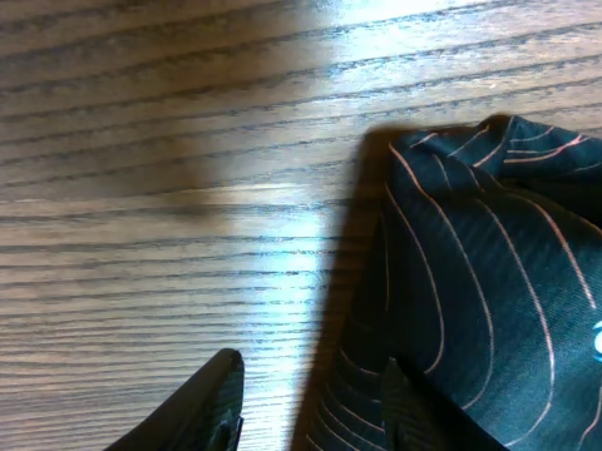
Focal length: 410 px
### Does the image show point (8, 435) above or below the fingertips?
Below.

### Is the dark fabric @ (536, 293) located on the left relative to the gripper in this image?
No.

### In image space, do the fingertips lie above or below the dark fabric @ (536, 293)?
Below.

